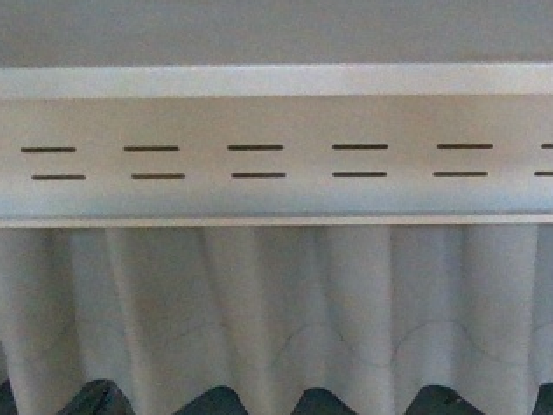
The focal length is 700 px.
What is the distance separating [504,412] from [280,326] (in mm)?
248

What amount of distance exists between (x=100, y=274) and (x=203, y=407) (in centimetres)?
20.2

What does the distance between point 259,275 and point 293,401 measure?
162mm

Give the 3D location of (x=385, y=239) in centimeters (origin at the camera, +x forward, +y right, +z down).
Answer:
(67.1, 10.6, 3.1)

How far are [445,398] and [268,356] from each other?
0.707ft

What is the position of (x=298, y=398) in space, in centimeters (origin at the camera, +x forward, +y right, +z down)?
(76.5, 2.5, 21.1)

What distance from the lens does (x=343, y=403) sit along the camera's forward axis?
0.80 m

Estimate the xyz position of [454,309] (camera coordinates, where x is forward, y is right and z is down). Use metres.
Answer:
(0.766, 0.199, 0.114)

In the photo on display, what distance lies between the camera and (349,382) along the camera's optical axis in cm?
73.6

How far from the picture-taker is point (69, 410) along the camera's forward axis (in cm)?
9.2

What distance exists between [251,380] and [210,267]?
13.2cm

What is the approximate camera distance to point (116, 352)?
2.523ft

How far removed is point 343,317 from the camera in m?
0.72

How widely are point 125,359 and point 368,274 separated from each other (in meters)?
0.28

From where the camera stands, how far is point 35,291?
724 millimetres

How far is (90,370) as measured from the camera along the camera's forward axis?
31.09 inches

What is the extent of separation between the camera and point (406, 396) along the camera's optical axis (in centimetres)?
71.9

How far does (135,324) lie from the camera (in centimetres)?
74.0
